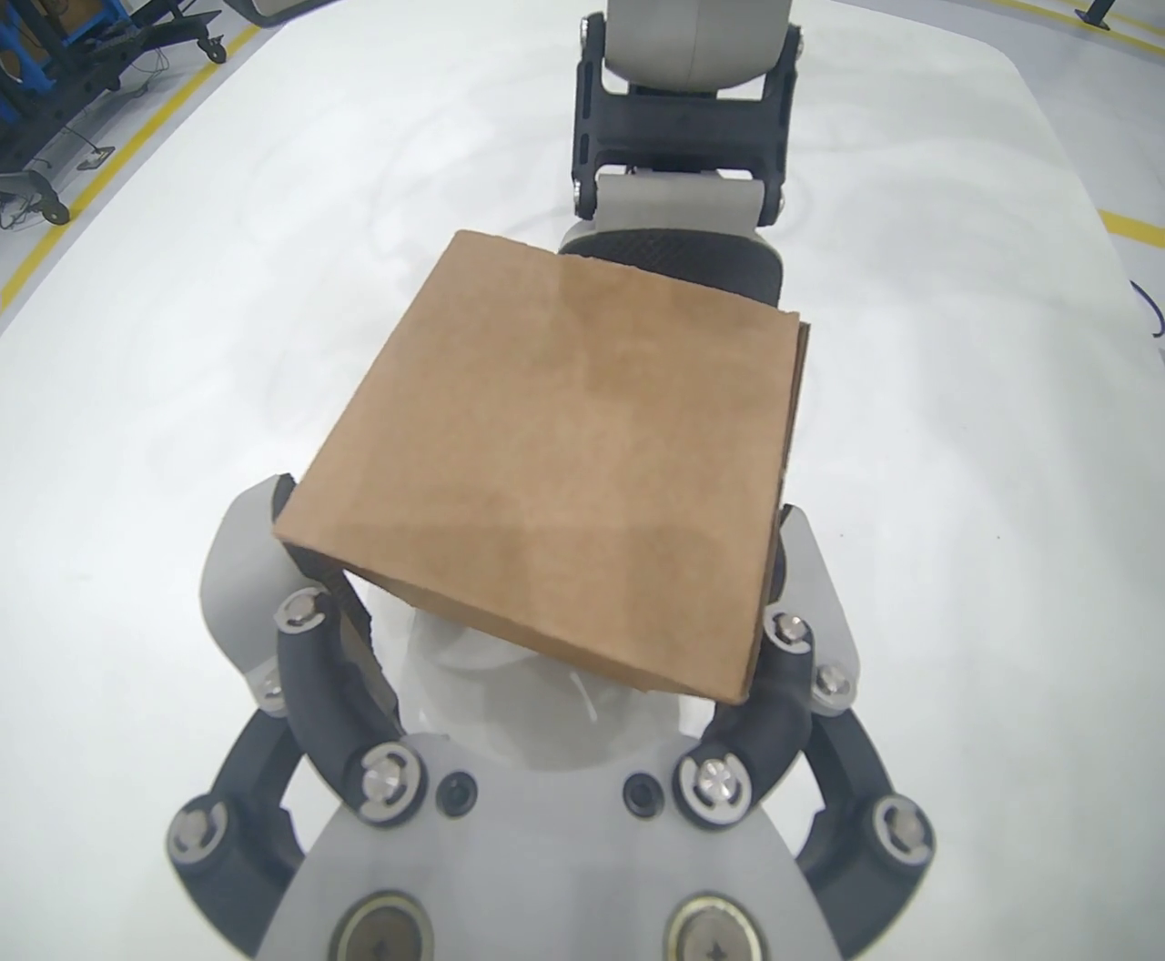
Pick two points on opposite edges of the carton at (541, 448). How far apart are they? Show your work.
True size ≈ 8.3 cm
Opposite edges: (355, 392), (776, 519)
Apparent size = √((776 - 355)² + (519 - 392)²) = 440 px
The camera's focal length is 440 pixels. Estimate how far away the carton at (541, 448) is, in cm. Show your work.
Depth = focal length × true size / apparent size = 440 × 8.3 / 440 = 8.3 cm
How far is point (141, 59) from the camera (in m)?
1.682
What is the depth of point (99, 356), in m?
0.192
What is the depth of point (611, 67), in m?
0.090
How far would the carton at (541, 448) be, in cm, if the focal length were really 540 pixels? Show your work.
Depth = focal length × true size / apparent size = 540 × 8.3 / 440 = 10.2 cm
